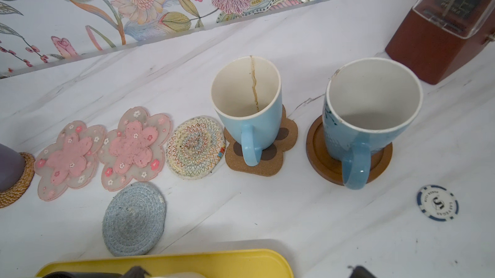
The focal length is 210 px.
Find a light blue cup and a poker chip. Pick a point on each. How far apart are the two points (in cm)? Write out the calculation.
Light blue cup: pixel (373, 95), depth ~ 23.7 cm
Poker chip: pixel (435, 200), depth ~ 25.0 cm
Difference in the image plane ~ 14.1 cm
Depth difference = 25.0 - 23.7 = 1.3 cm
Distance = sqrt(difference in the image plane**2 + depth difference**2) = sqrt(14.1**2 + 1.3**2) = 14.2 cm
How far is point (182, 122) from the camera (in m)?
0.375
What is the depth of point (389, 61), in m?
0.204
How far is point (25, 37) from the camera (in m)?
0.517
